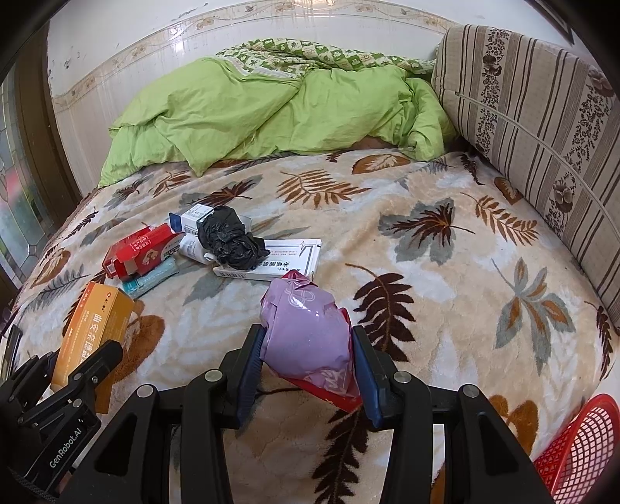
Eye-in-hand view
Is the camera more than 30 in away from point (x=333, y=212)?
no
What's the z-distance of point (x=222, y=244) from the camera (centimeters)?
22.1
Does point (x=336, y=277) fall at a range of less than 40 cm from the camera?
yes
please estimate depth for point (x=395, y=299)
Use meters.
0.212
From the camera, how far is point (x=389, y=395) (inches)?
2.8
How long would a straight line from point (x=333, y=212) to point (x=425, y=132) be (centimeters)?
35.8
